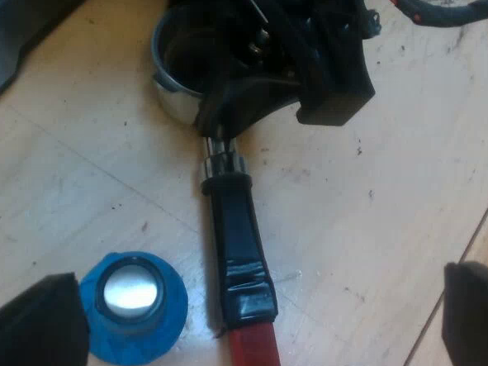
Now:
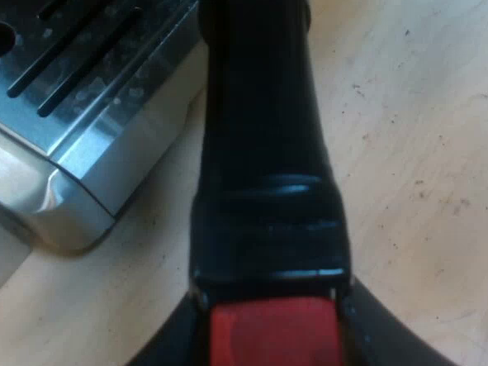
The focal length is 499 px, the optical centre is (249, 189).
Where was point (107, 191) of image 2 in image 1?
out of view
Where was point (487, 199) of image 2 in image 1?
[327, 171]
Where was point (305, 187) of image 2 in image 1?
moved
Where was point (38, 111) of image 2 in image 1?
out of view
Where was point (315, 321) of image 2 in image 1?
moved
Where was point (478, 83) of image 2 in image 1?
hidden
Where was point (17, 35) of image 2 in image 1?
out of view
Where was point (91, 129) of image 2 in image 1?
out of view
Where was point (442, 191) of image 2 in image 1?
[286, 159]
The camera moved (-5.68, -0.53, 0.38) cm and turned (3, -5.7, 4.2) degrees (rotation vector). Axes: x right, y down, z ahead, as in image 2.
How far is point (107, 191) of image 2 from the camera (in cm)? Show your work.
In image 1: out of view, so can't triangulate
Depth by eye ≈ 21.9 cm
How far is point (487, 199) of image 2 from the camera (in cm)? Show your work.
In image 1: (327, 171)
Lens distortion: small
With the camera's turn undone = (327, 171) rotated by (-3, 5.7, -4.2) degrees = (378, 189)
Disparity in x = 378 - 487 = -109 px
Pixels from centre = 378 - 249 = 129 px
Depth = (focal length × move right - pixels from centre × move ahead) / disparity = (499 × (-5.68) - 129 × 0.38) / (-109) = (-2834.32 - 49.02) / (-109) = -2883.34 / (-109) = 26.5 cm
